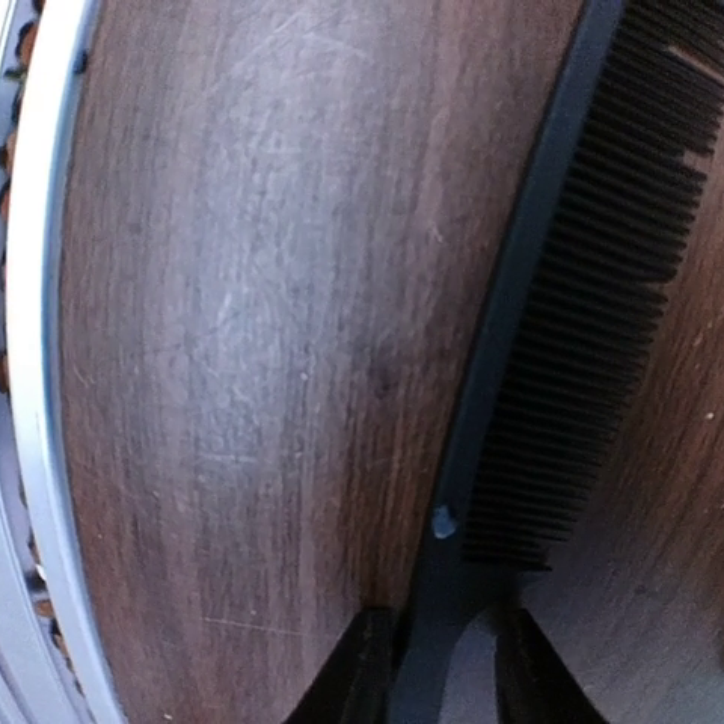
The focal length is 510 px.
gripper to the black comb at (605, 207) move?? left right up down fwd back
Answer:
Right 0.9 in; up 3.1 in; forward 0.4 in
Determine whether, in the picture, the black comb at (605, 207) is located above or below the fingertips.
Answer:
Above
